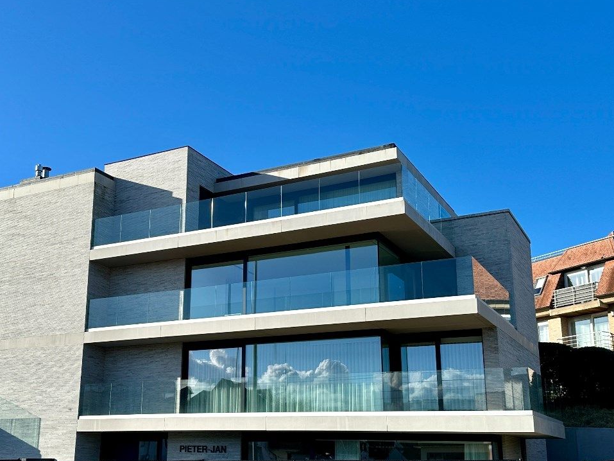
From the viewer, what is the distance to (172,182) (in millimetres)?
23400

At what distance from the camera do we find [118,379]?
73.8 ft

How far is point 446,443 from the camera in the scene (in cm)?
1834

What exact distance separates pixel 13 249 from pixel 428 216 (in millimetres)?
13283

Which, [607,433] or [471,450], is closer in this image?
[471,450]

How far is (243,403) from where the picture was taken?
64.1 ft

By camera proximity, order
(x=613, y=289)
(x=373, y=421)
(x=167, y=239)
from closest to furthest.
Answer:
(x=373, y=421), (x=167, y=239), (x=613, y=289)

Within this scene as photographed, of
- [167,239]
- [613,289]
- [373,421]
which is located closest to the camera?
[373,421]

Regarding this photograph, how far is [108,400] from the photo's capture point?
2115cm

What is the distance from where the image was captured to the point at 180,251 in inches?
880

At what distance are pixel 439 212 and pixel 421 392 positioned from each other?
22.8 ft

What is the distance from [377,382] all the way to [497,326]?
3.82 metres

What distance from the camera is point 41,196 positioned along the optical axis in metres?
24.4

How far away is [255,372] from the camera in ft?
68.4

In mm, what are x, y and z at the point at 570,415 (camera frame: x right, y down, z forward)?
(9476, 6698, 28242)

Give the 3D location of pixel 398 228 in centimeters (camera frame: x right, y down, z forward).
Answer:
(243, -5, 2059)

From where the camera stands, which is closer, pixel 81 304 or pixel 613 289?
pixel 81 304

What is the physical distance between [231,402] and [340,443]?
3.01 metres

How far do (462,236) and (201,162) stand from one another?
27.4ft

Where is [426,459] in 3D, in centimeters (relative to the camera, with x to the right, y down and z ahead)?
(289, 555, 1862)

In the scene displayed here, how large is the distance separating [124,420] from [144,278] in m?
4.63

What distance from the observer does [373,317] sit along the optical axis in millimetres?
18862

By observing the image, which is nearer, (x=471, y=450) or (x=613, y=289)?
(x=471, y=450)
